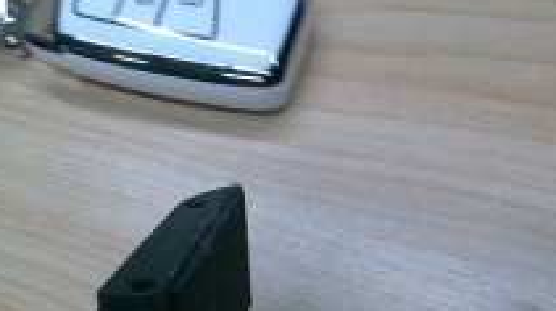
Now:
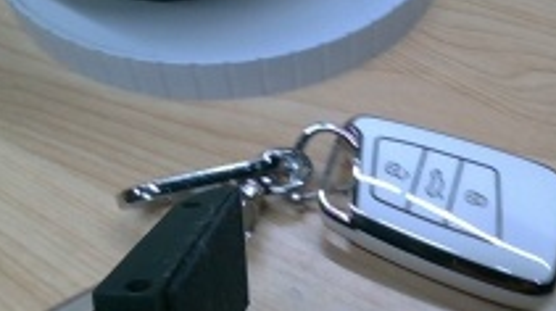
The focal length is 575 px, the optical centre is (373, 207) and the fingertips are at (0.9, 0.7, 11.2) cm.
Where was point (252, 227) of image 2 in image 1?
out of view
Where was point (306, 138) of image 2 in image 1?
out of view
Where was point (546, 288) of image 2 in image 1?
[275, 80]
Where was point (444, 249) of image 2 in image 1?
[155, 54]
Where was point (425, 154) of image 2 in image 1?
out of view
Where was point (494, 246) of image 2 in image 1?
[212, 46]
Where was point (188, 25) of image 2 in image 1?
out of view
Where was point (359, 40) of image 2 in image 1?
out of view
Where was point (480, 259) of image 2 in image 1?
[197, 59]
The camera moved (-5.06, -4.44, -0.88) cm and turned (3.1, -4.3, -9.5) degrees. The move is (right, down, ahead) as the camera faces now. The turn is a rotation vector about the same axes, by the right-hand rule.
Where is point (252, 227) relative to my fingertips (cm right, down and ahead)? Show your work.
Same point in image 1: out of view, so can't triangulate
Depth by eye ~ 15.8 cm
Right of the camera = (x - centre x) * depth / focal length = (252 - 373) * 15.8 / 575 = -3.3 cm
Down from the camera = (y - centre y) * depth / focal length = (227 - 207) * 15.8 / 575 = 0.5 cm
Offset = (right, down, depth) - fingertips = (-3.3, 0.5, 15.8) - (0.9, 0.7, 11.2) = (-4.2, -0.2, 4.6) cm
Between the fingers? no
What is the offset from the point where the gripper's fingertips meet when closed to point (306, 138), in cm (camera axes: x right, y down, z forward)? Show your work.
Same point in image 1: out of view, so can't triangulate
Depth by eye ~ 16.2 cm
Right of the camera = (x - centre x) * depth / focal length = (306 - 373) * 16.2 / 575 = -1.9 cm
Down from the camera = (y - centre y) * depth / focal length = (138 - 207) * 16.2 / 575 = -1.9 cm
Offset = (right, down, depth) - fingertips = (-1.9, -1.9, 16.2) - (0.9, 0.7, 11.2) = (-2.8, -2.6, 5.0) cm
Between the fingers? no
